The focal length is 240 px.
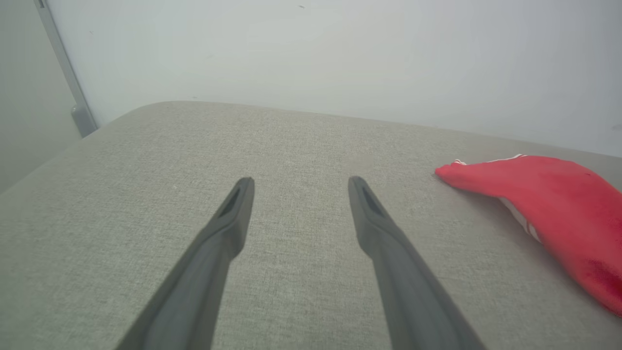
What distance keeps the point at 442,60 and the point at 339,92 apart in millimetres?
239

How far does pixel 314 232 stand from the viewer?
0.694ft

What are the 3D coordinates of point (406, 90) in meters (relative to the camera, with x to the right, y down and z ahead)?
(0.232, -0.186, 0.571)

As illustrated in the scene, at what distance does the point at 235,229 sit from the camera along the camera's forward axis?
80 millimetres

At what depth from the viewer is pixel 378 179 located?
0.905 ft

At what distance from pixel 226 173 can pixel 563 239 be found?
1.039ft

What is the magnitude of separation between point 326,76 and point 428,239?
0.456 meters

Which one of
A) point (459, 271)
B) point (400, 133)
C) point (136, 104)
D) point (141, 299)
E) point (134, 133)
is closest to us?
point (141, 299)

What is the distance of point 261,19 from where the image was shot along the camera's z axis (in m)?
0.508

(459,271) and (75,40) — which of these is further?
(75,40)

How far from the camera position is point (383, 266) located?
2.69 inches

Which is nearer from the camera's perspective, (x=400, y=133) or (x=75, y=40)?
(x=400, y=133)

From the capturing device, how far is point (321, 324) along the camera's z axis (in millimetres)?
158

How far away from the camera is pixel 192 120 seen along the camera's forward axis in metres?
0.371

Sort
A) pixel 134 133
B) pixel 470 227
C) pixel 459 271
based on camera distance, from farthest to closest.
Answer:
pixel 134 133 → pixel 470 227 → pixel 459 271

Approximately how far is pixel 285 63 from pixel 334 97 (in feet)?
0.463

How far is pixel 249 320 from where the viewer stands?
15.6cm

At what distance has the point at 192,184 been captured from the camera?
0.245 metres

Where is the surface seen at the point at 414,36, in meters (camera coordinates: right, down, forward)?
(0.223, -0.281, 0.504)

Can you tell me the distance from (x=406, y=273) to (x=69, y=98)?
89.8 cm

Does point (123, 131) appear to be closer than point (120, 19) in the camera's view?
Yes

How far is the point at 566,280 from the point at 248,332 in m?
0.267

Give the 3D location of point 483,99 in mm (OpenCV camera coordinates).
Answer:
(422, -166, 569)
